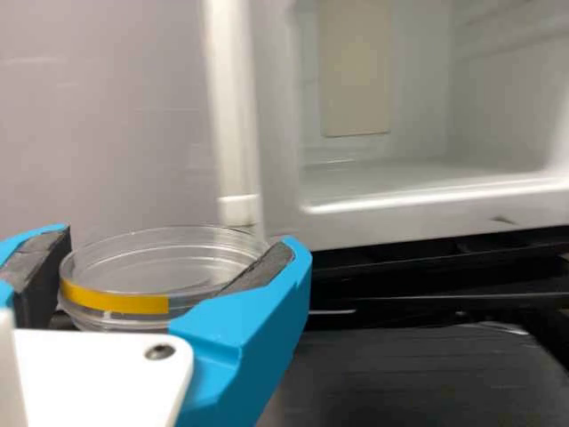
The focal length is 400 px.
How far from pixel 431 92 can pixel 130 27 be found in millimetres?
377

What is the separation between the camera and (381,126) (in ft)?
1.80

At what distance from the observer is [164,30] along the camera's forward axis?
0.36 meters

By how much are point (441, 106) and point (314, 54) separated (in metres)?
0.18

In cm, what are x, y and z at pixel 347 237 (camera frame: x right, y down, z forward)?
(4.8, 1.9, 30.7)

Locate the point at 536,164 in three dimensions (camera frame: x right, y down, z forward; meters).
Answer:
(0.238, -0.046, 0.381)

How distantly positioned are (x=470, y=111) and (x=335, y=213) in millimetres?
288

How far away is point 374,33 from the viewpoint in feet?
1.71

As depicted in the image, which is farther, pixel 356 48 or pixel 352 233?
pixel 356 48

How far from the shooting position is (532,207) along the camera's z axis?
0.32m

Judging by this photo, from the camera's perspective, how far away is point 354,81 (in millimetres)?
535

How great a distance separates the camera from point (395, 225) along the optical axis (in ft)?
1.01

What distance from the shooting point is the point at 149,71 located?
14.44 inches

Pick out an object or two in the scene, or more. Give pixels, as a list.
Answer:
- petri dish [160, 265]

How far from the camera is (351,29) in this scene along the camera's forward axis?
520 mm

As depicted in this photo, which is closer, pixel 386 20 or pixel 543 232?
pixel 543 232

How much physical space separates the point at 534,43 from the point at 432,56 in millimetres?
160
